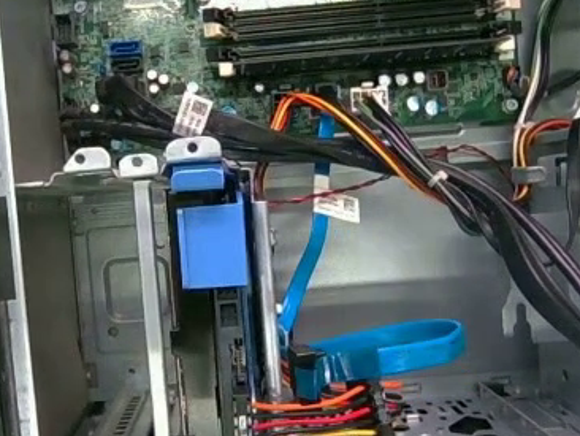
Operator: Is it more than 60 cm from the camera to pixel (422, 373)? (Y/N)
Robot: N
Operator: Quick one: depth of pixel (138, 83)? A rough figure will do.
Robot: roughly 31 cm
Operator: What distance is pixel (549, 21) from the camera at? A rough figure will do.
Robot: roughly 35 cm
